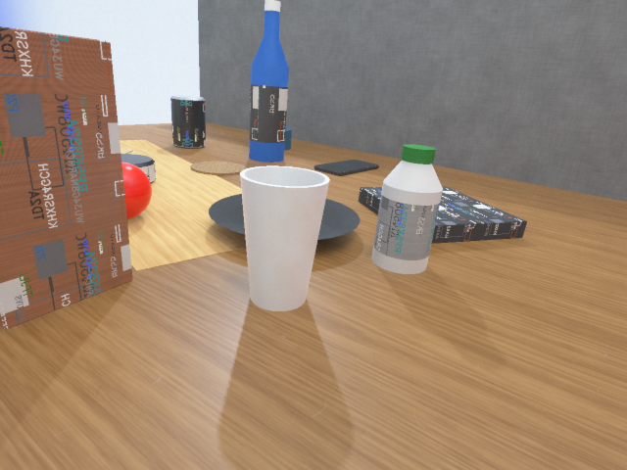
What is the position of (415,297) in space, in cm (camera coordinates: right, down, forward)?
(8.9, 5.4, 34.2)

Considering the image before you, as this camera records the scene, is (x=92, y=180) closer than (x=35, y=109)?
No

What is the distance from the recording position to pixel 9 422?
0.19 m

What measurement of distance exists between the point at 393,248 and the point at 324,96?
809 millimetres

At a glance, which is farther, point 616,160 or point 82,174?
point 616,160

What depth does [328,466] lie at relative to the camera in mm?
184

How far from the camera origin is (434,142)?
0.94 meters

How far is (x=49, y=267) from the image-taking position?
0.879 feet

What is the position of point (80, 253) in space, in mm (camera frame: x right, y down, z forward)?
(-168, 13, 283)

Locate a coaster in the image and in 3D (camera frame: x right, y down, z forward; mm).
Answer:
(217, 167), at (-174, -123, 717)

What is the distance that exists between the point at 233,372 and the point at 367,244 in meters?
0.25

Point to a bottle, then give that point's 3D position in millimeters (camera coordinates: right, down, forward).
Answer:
[408, 212], at (87, -20, 360)

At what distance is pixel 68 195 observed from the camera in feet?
0.87

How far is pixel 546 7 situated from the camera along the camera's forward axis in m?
0.76

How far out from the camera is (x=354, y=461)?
0.19m

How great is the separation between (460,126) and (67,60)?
0.83 m

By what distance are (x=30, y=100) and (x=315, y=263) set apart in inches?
9.99

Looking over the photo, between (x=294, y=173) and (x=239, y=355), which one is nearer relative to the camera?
(x=239, y=355)

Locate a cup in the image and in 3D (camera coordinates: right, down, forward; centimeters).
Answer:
(281,232), at (-2.2, -0.2, 27.2)

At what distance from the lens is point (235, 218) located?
0.46 metres
